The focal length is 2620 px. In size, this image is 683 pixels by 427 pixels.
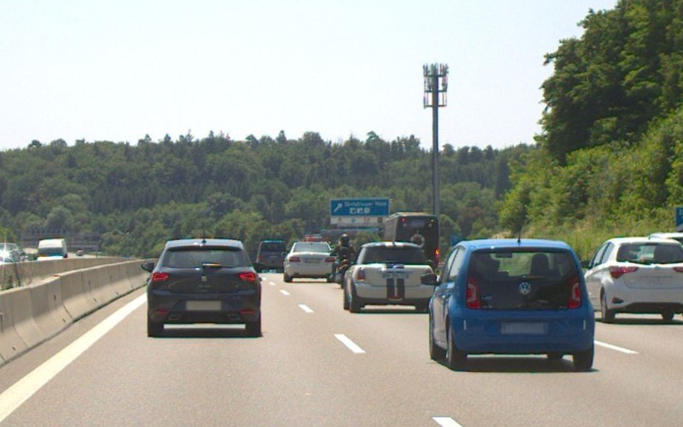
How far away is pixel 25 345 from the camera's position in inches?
1203

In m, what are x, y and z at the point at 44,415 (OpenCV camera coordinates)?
(-2.41, 1.63, 21.21)

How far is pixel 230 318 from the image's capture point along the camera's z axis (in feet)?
121

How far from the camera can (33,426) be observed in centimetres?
2004

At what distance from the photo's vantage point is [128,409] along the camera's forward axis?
72.6 feet

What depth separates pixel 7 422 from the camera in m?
20.1

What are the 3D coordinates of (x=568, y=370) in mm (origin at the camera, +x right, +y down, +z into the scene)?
(2450, 1684, 28430)

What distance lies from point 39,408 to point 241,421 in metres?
2.32

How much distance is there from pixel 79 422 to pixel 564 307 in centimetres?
862

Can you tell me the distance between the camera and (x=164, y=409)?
22.1m

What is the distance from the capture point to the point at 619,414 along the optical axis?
852 inches

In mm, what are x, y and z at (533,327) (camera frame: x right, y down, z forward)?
(2016, 1188, 27539)

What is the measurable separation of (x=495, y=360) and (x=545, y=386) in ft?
7.50

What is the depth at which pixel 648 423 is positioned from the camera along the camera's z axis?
20637 millimetres

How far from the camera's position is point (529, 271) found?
27.7 metres
